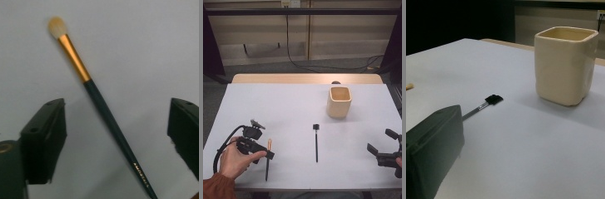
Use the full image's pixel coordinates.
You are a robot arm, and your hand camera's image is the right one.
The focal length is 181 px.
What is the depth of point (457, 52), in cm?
56.0
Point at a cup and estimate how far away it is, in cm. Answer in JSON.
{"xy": [566, 64], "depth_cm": 25.7}
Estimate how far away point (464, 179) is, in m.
0.196
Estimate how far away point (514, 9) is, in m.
1.392
